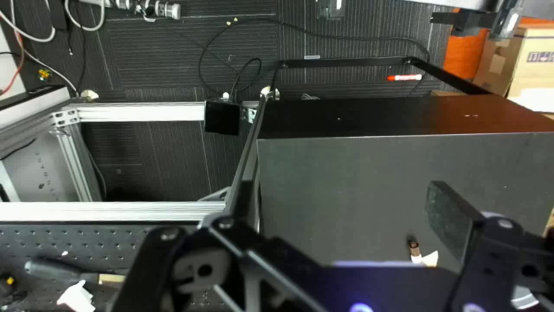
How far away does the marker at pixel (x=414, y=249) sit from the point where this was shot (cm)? Its depth is about 58.3 cm.
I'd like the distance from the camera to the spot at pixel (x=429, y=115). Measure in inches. It's roughly 22.3 in from the lens.
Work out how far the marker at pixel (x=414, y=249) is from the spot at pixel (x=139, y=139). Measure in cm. They're about 108.4 cm apart.
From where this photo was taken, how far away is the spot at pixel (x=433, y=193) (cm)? The depth is 15.2 cm.
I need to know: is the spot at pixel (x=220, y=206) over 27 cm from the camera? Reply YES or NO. YES.
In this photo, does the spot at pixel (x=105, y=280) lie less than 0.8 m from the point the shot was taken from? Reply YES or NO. YES.
